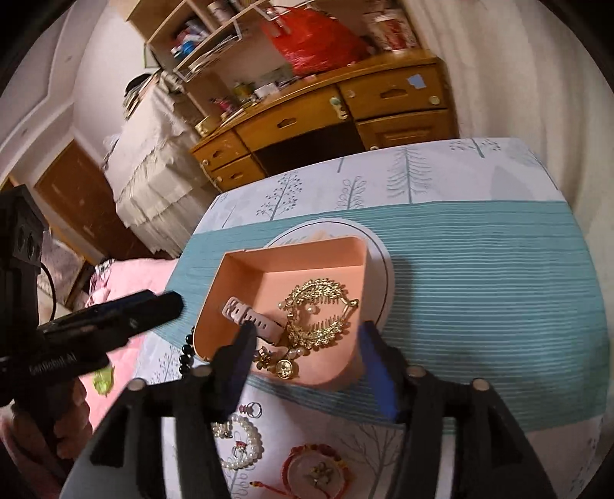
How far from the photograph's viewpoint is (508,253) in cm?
16.2

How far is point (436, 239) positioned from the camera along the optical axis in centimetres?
21.1

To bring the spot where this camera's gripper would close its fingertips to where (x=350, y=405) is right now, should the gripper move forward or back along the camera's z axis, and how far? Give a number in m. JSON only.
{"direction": "forward", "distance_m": 0.036}

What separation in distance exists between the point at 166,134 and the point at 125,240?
2.345 metres

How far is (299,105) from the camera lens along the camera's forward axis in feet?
2.322

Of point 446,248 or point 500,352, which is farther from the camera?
point 446,248

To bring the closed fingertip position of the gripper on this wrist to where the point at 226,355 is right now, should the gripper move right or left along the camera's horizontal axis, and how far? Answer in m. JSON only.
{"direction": "left", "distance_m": 0.035}

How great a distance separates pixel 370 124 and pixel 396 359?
82.7 cm

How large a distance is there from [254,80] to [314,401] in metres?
1.559

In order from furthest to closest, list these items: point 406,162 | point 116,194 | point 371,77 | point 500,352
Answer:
point 116,194
point 371,77
point 406,162
point 500,352

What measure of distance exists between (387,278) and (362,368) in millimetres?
89

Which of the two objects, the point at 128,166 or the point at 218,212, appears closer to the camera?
the point at 218,212

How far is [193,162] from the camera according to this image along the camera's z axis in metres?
1.153

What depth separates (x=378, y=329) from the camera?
192 millimetres

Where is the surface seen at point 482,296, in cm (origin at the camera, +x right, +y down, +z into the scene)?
(14.9, 2.7, 15.9)

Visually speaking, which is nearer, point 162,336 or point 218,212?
point 162,336

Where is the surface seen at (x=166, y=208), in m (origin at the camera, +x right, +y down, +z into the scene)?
(-0.972, -0.385, 1.370)

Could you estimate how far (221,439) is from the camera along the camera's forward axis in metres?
0.190

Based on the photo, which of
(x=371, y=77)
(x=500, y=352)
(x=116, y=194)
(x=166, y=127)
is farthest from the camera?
(x=116, y=194)

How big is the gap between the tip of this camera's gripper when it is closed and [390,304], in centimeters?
10.2

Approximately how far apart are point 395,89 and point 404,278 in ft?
2.253

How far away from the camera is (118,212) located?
5.856ft

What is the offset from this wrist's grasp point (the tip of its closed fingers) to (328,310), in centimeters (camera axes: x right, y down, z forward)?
(1.9, 0.8, 9.6)

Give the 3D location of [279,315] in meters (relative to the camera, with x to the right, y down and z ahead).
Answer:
(-0.031, 0.056, 0.251)

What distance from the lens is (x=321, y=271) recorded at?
0.255 m

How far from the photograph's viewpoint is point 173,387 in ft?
0.223

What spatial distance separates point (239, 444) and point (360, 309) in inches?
7.31
